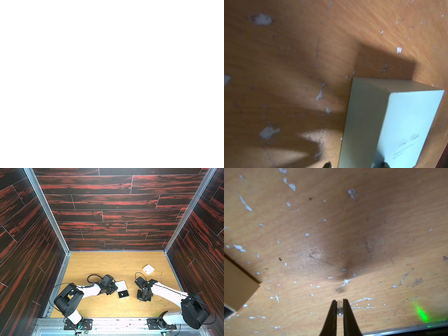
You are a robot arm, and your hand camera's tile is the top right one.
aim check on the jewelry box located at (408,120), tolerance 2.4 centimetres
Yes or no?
No.
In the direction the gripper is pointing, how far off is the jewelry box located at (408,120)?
0.5 inches.
